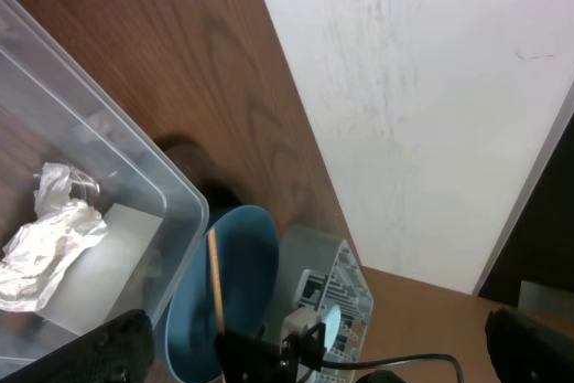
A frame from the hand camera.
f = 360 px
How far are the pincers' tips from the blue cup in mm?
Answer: about 365 mm
